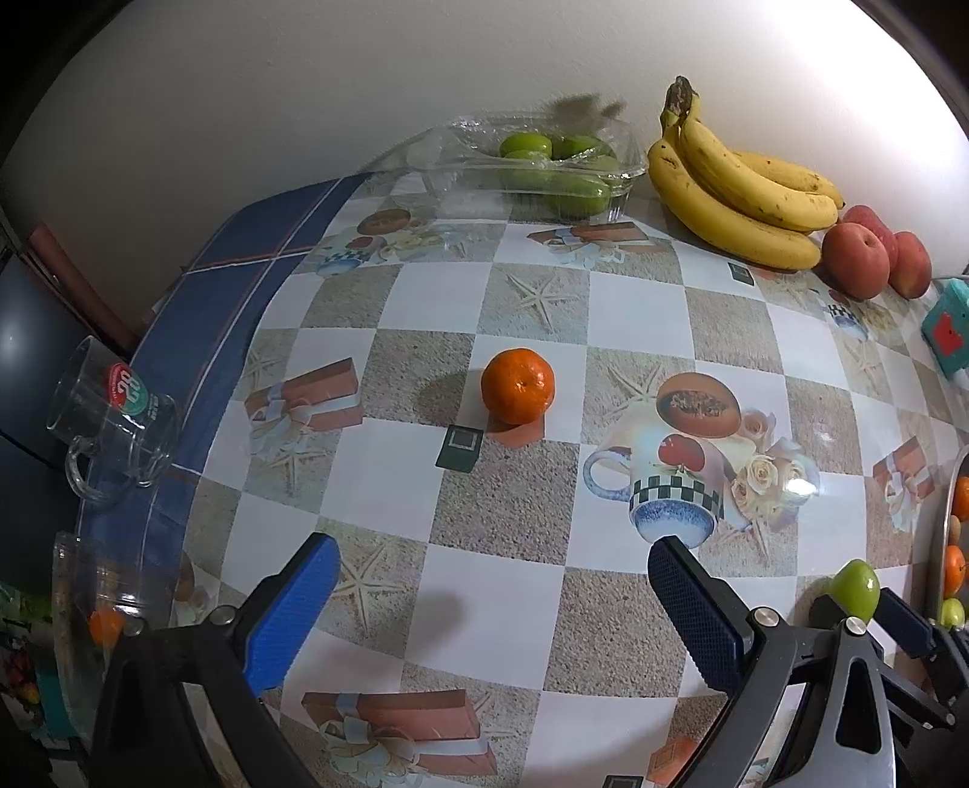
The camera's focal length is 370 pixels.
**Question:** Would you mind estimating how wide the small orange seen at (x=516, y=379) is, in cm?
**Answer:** 4

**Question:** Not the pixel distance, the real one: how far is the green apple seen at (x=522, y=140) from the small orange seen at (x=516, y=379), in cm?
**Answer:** 27

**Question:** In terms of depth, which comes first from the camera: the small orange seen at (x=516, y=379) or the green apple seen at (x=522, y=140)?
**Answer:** small orange

